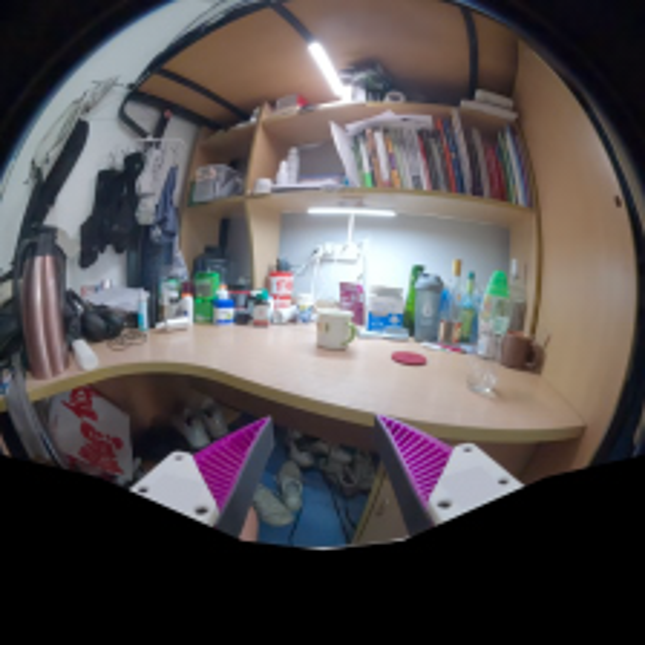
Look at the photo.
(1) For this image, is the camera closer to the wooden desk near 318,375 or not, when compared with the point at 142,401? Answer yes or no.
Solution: yes
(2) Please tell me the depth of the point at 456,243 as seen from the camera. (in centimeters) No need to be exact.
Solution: 91 cm or so.
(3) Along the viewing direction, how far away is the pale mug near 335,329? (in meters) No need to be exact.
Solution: Depth: 0.62 m.
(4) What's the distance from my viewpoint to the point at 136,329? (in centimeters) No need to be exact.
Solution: About 63 cm.
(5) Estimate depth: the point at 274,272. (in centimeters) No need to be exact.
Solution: The point at 274,272 sits about 99 cm away.
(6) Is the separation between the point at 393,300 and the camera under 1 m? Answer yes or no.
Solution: yes
